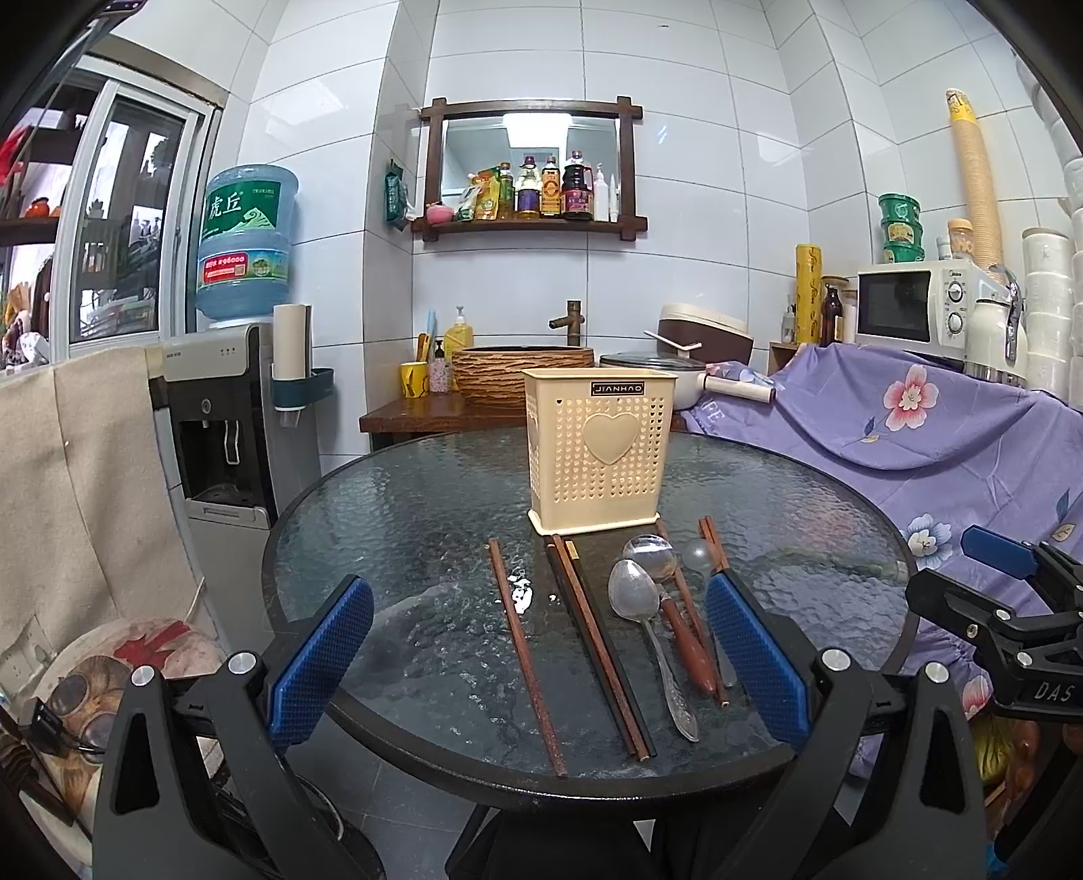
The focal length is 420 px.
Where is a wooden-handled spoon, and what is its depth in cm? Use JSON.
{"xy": [654, 556], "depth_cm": 32.9}
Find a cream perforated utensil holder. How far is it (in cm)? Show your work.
Location: (600, 451)
Edge pixels: (529, 451), (665, 449)
Apparent span = √((665 - 529)² + (451 - 449)²) = 136 px
Actual span ≈ 13.7 cm
Depth = focal length · actual span / apparent span = 420 · 13.7 / 136 = 42.3 cm
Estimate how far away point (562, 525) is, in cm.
40.7
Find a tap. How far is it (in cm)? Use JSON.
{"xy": [575, 325], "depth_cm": 126.5}
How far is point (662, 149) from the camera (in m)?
1.146
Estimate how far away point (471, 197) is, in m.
1.143
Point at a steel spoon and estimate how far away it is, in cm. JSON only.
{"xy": [637, 600], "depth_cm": 28.3}
